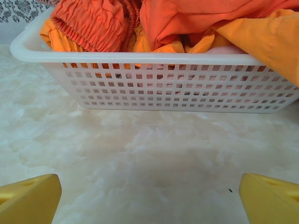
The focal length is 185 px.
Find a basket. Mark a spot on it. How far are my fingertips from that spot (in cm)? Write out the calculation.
Where the fingertips would meet: pixel (150, 183), depth ≈ 9.3 cm
Basket: pixel (163, 86), depth ≈ 20.1 cm
Ahead = object depth - fingertip depth = 20.1 - 9.3 = 10.8 cm
Right of the fingertips ≈ 1.5 cm
Down from the fingertips ≈ -6.5 cm
Total distance = sqrt(ahead^2 + right^2 + down^2) = sqrt(10.8^2 + 1.5^2 + (-6.5)^2) = 12.7 cm
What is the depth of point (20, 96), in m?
0.283
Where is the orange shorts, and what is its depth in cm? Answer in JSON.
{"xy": [187, 23], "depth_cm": 17.9}
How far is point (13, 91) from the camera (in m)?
0.292
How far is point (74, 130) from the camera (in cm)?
23.6
